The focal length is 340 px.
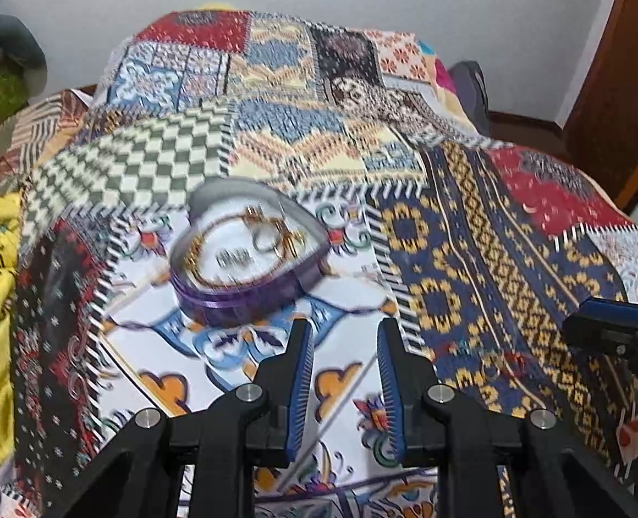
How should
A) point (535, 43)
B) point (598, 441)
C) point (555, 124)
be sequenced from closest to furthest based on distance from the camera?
point (598, 441)
point (535, 43)
point (555, 124)

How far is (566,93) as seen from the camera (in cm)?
155.2

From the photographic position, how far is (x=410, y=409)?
0.075m

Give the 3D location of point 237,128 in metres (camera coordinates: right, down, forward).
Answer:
(-0.076, -0.118, 0.286)

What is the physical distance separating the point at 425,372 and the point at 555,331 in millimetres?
174

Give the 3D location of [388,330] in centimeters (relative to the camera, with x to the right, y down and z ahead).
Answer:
(2.3, 2.4, 11.0)

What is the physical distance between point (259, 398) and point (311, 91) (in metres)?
0.590

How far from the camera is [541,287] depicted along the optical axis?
0.730 feet

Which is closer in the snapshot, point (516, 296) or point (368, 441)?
point (368, 441)

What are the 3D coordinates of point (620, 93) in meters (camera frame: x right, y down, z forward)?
(1.625, -0.894, 1.112)

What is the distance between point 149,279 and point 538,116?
2327mm

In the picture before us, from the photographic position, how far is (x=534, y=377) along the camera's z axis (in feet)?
0.603

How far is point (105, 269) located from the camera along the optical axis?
206mm

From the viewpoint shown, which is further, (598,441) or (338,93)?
(338,93)

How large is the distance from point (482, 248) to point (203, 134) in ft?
0.876

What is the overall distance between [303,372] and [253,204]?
0.156m

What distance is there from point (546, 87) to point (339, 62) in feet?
5.747

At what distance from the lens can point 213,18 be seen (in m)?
0.581

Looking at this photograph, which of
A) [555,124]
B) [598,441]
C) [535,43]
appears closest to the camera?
[598,441]

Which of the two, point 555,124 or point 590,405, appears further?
point 555,124

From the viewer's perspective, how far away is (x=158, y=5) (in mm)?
985

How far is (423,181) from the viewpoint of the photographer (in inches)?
10.94

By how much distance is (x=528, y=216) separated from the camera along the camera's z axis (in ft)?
0.881
